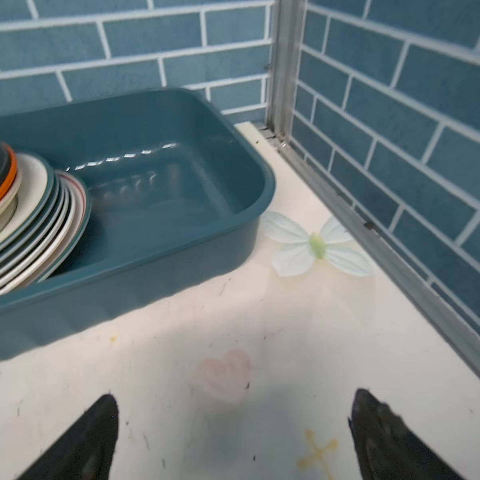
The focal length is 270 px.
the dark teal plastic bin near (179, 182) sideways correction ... left by 5.4 centimetres
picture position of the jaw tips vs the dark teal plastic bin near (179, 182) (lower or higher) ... lower
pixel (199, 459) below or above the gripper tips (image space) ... below
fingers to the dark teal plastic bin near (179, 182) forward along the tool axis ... 25.1 centimetres
